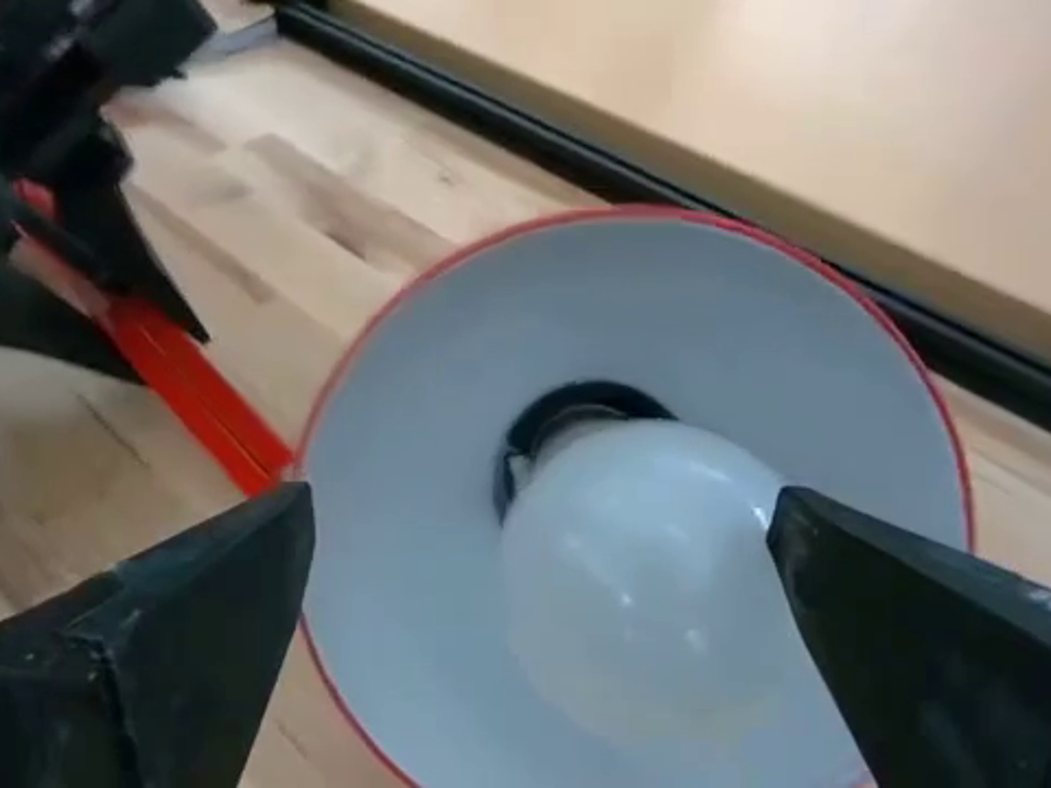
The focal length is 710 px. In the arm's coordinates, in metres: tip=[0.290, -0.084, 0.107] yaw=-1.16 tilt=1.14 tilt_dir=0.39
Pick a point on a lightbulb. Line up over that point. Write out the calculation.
Lightbulb: at (706, 633)
Spot straight below the gripper: (497, 772)
Offset right in the picture ≈ 0.027 m
Offset up in the picture ≈ -0.008 m, ignoring height (the point only appears above the landing spot because of the viewpoint)
Picture right, in the arm's axes = (cos(yaw), sin(yaw)) = (cos(-1.16), sin(-1.16)) = (0.399, -0.917)
Picture up, in the arm's axes = (-sin(yaw), cos(yaw)) = (0.917, 0.399)
Move = offset right × picture right + offset up × picture up = 0.027 × (0.399, -0.917) + (-0.008) × (0.917, 0.399) = (0.003, -0.028) m
New position = tip + move = (0.290, -0.084) + (0.003, -0.028) = (0.293, -0.112) m
Length of the move = √(0.003² + (-0.028)²) = 0.028 m
Lined up before the move (within 0.02 m)? 0.028 ≥ 0.02, so no
